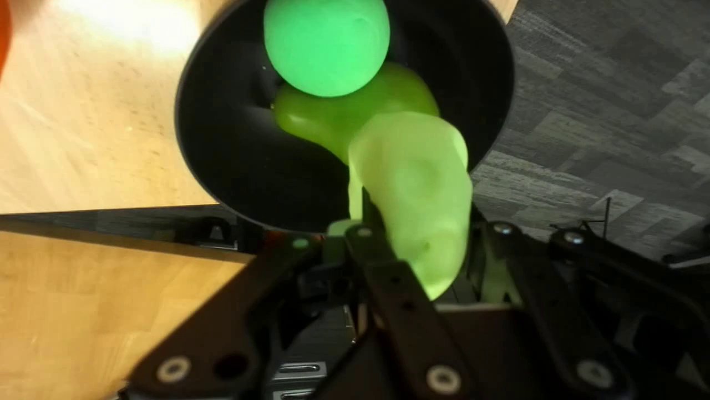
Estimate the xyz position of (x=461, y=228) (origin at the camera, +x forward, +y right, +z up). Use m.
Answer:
(0.135, 0.035, -0.009)

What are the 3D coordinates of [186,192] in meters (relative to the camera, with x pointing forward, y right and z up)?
(0.304, -0.126, 0.007)

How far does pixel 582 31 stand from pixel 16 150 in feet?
4.21

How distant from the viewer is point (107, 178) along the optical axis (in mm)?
280

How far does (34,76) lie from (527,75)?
1.22 m

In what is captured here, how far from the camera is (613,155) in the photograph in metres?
1.51

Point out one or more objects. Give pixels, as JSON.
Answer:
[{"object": "bright-green ball", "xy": [327, 44]}, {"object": "light-green fruit", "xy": [414, 166]}]

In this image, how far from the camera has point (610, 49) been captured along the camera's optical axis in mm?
1175

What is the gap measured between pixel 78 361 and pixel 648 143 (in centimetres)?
181.9

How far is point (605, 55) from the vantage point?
1.19 metres

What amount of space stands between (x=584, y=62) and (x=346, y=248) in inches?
52.53

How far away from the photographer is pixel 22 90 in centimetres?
22.6

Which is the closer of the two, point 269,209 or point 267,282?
point 267,282

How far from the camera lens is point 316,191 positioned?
0.30 m

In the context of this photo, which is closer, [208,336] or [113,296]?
[208,336]

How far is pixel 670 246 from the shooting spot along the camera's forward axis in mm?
2133

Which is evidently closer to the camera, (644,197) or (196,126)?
(196,126)

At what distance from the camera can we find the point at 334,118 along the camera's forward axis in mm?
232
